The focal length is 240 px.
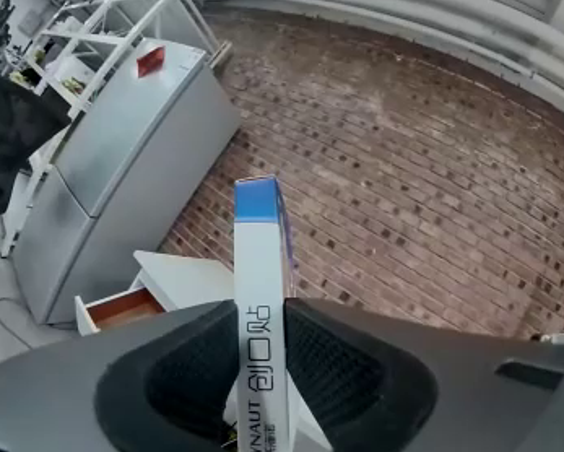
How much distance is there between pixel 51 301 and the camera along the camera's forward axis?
0.861 meters

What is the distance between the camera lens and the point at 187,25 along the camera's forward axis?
3.944 ft

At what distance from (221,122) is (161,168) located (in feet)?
1.338

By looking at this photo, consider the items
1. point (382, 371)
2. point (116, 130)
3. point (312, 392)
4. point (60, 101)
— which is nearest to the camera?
point (382, 371)

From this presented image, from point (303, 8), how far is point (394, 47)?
813mm

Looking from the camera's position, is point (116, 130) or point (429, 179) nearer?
point (116, 130)

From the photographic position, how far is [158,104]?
82.9cm

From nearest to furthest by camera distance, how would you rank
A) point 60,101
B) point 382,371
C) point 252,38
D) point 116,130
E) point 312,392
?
1. point 382,371
2. point 312,392
3. point 116,130
4. point 60,101
5. point 252,38

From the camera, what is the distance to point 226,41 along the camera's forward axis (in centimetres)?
148.2

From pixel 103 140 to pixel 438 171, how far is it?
5.224ft

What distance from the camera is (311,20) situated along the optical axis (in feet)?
4.763

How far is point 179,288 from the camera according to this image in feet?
2.514

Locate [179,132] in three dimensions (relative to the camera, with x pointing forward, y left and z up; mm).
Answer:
(998, 464, 415)

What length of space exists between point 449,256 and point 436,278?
12.2 centimetres

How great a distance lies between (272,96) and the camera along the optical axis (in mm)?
1402

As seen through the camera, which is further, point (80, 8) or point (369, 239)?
point (80, 8)

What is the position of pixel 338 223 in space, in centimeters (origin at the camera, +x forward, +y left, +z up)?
(119.8, -27.7, 0.8)

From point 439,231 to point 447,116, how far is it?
2.097 ft

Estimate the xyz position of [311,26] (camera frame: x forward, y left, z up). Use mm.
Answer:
(1437, -242, 1438)

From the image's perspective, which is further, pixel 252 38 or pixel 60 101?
pixel 252 38

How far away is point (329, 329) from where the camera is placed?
8.4cm

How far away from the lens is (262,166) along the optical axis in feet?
4.406
